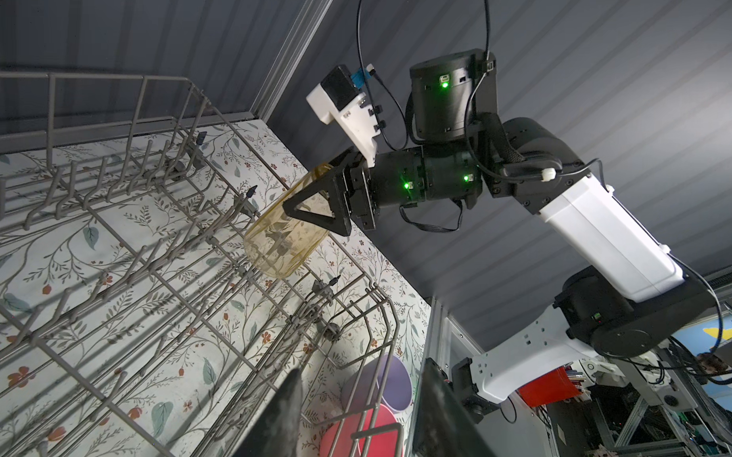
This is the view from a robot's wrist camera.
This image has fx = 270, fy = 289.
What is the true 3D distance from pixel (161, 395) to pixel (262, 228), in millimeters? About 209 millimeters.
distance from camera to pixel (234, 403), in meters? About 0.337 meters.
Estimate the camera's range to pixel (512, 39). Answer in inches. About 20.8 inches.
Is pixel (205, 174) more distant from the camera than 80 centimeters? No.
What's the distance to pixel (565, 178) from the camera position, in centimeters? About 24.4 centimeters.
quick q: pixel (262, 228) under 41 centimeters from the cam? Yes.
